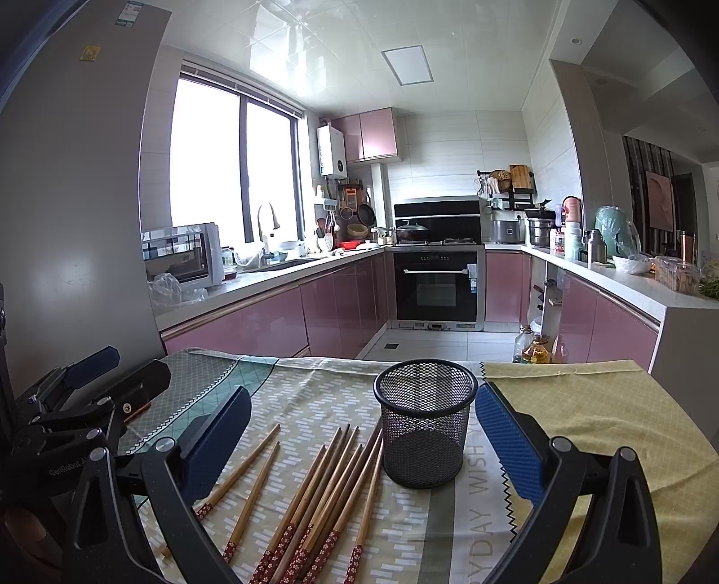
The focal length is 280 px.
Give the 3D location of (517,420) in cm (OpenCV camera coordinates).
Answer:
(5.3, 3.7, 7.7)

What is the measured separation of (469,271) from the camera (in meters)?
2.26

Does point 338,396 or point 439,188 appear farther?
point 439,188

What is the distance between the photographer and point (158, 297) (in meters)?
0.60

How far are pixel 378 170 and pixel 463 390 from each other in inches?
117.06

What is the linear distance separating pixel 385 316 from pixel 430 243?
81.8cm

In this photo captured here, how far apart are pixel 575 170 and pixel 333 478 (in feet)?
6.68

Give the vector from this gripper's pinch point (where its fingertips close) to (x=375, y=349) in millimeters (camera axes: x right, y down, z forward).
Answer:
(115, 284, 2159)

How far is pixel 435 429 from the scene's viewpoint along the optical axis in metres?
0.19

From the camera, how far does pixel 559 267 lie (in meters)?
1.26

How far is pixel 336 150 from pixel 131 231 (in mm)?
2472

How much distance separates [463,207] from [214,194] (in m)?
2.25

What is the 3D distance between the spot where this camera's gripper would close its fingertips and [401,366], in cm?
13.8

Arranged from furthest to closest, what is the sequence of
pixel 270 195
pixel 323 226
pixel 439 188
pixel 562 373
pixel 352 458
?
1. pixel 439 188
2. pixel 323 226
3. pixel 270 195
4. pixel 562 373
5. pixel 352 458

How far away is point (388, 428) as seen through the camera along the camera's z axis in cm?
21.9

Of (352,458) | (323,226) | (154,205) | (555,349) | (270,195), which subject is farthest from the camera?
(323,226)

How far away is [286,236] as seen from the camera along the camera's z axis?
2.33 metres

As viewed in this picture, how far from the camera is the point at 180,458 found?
59mm

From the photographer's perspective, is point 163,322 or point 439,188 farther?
point 439,188

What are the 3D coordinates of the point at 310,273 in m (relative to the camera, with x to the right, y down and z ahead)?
(-0.252, -0.184, 1.348)

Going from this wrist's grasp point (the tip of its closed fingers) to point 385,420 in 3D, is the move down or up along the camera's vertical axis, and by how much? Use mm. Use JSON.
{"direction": "down", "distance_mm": 57}

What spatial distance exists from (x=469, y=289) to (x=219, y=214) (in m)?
2.09

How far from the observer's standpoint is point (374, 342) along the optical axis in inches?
92.93

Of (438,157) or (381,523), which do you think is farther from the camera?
(438,157)

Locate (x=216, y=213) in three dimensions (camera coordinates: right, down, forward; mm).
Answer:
(-928, -625, 1519)

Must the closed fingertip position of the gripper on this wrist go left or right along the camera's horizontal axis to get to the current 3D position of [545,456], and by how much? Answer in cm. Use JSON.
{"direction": "right", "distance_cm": 5.3}

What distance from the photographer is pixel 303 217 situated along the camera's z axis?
247.5 centimetres
